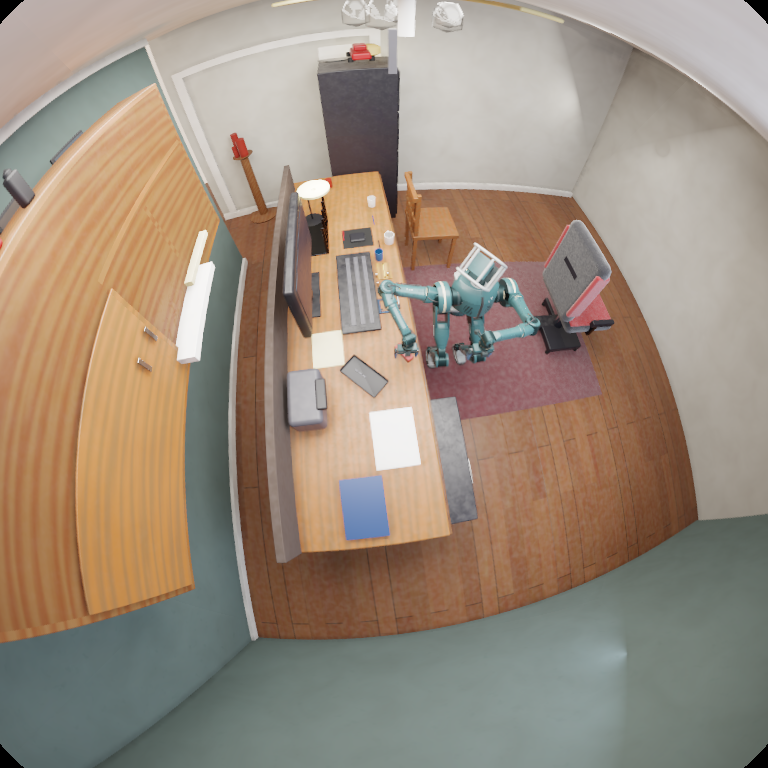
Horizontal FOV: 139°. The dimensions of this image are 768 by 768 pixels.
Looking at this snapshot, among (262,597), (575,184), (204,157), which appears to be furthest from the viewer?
(575,184)

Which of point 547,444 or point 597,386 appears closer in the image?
point 547,444

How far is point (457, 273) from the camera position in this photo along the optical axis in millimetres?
1713

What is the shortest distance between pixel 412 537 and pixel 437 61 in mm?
4116

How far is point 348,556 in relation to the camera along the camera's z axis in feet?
7.241

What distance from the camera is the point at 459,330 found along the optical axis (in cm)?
286.0

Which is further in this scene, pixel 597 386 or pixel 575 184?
pixel 575 184

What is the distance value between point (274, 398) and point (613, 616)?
2.556 meters

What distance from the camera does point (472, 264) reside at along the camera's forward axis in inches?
59.44

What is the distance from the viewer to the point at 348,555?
221.0cm

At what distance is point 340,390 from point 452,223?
6.542ft

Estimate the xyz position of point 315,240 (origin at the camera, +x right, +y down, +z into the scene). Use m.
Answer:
(-0.548, -1.148, 2.324)

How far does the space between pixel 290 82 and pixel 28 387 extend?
343.8 cm

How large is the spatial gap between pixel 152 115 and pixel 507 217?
386.4 cm

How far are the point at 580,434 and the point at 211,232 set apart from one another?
3.227 meters

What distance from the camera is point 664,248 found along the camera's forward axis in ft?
7.703

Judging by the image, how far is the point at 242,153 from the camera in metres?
2.565

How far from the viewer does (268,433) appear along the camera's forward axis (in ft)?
4.902

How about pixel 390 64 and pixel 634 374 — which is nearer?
pixel 390 64

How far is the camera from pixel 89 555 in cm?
46.3

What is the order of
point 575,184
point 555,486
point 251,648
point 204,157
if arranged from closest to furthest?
point 251,648 < point 555,486 < point 204,157 < point 575,184

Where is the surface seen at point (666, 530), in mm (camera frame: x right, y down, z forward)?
(2920, 1514, 2100)

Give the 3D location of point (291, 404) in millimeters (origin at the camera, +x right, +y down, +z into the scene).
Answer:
(-505, 112, 1681)
